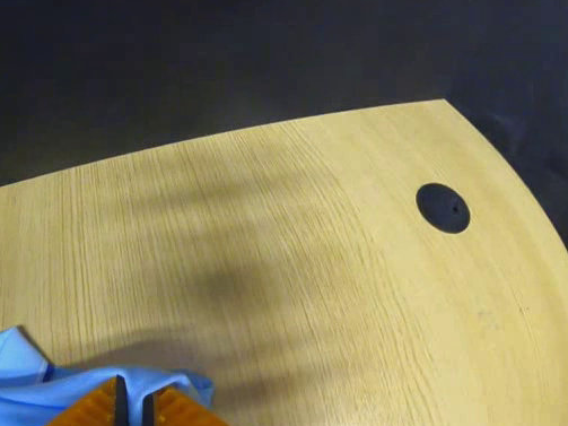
Input: What is the distance between the camera and the point at (153, 214)?
a: 26 centimeters b: 3 centimeters c: 12 centimeters d: 6 centimeters
Output: a
Input: How much farther from the camera is the point at (366, 128) than the point at (162, 141)?
a: 6 centimeters b: 3 centimeters
Output: a
Input: I need to know if the point at (271, 154) is closer than 20 centimeters to the camera.
a: Yes b: No
Output: b
Input: Depth to the point at (289, 66), please.
a: 28 centimeters b: 14 centimeters
Output: a
Input: From where the camera is, is the point at (273, 44) the more distant one compared to the point at (133, 406)?
a: No b: Yes
Output: b
Input: What's the distance between the point at (366, 128) and the point at (133, 406)?
a: 33 centimeters b: 110 centimeters c: 18 centimeters d: 61 centimeters
Output: a
Input: How far is the point at (273, 44) from the point at (271, 154)?
a: 11 centimeters b: 76 centimeters c: 21 centimeters d: 40 centimeters
Output: a
